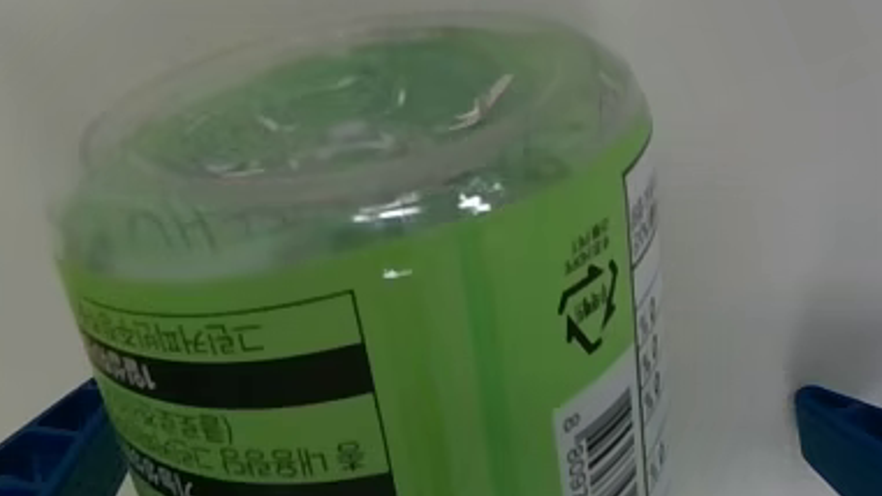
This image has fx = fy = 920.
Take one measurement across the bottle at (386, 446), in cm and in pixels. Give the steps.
Real size ~ 5.5 cm
Edge pixels: (127, 463), (663, 428)
Apparent size = sqrt((663 - 127)**2 + (463 - 428)**2) = 537 px
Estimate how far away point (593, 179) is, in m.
0.079
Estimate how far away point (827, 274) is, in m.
0.126
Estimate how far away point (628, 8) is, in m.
0.118
